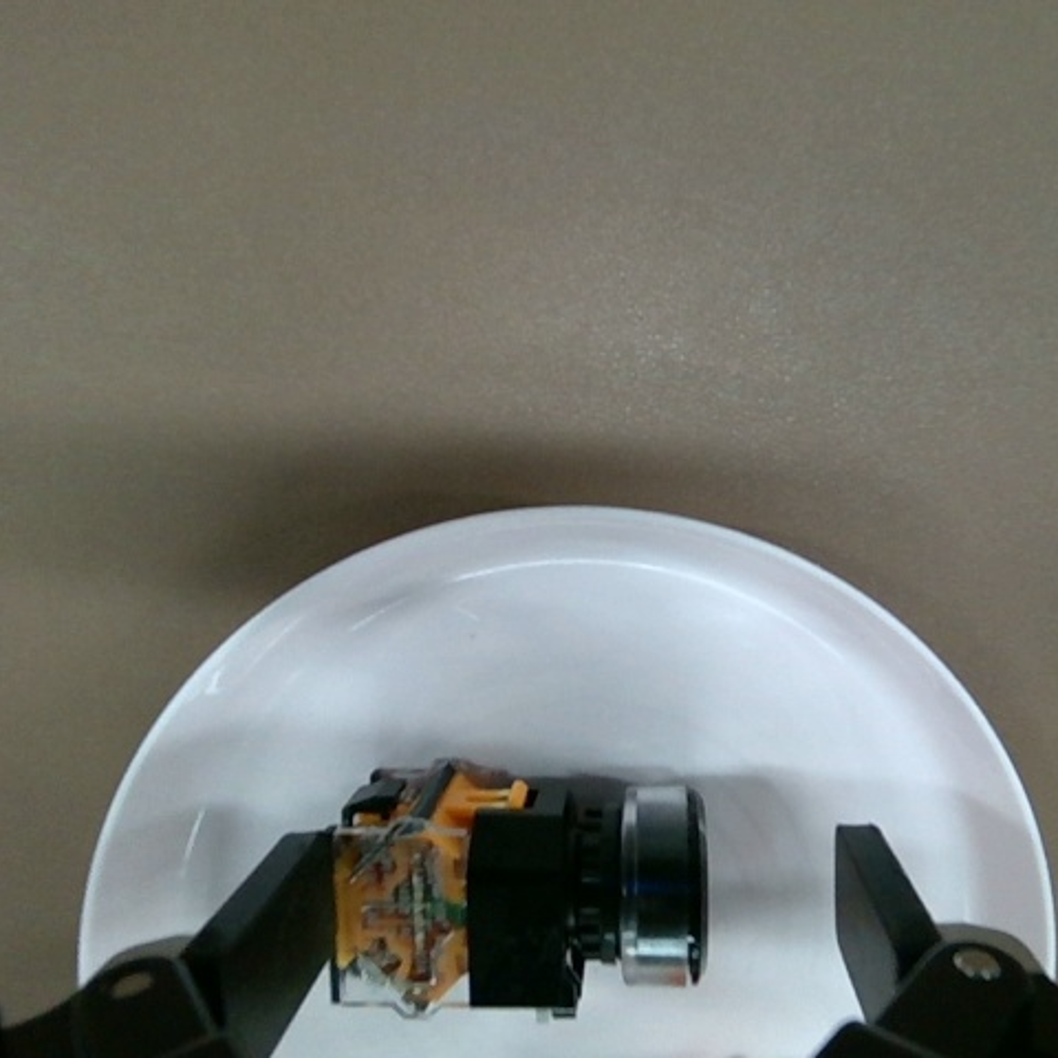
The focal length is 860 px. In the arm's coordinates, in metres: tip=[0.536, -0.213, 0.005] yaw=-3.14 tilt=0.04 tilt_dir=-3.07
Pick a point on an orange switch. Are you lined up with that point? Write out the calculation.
Orange switch: pixel (514, 889)
Spot straight below the gripper: (583, 842)
Gap right in the picture ≈ -0.012 m
Gap up in the picture ≈ -0.002 m
Picture right, in the arm's axes = (cos(yaw), sin(yaw)) = (cos(-3.14), sin(-3.14)) = (-1.000, -0.002)
Picture up, in the arm's axes = (-sin(yaw), cos(yaw)) = (0.002, -1.000)
Move = gap right × picture right + gap up × picture up = -0.012 × (-1.000, -0.002) + (-0.002) × (0.002, -1.000) = (0.012, 0.002) m
Target = tip + move = (0.536, -0.213) + (0.012, 0.002) = (0.548, -0.211) m
Length of the move = √(0.012² + 0.002²) = 0.012 m
Lined up (within 0.02 m)? 0.012 < 0.02, so yes
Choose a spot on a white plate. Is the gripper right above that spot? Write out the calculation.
White plate: pixel (569, 640)
Spot straight below the gripper: (583, 842)
Gap right in the picture ≈ -0.002 m
Gap up in the picture ≈ 0.038 m
Picture right, in the arm's axes = (cos(yaw), sin(yaw)) = (cos(-3.14), sin(-3.14)) = (-1.000, -0.002)
Picture up, in the arm's axes = (-sin(yaw), cos(yaw)) = (0.002, -1.000)
Move = gap right × picture right + gap up × picture up = -0.002 × (-1.000, -0.002) + 0.038 × (0.002, -1.000) = (0.002, -0.038) m
Target = tip + move = (0.536, -0.213) + (0.002, -0.038) = (0.538, -0.251) m
Length of the move = √(0.002² + (-0.038)²) = 0.038 m
Lined up (within 0.02 m)? 0.038 ≥ 0.02, so no
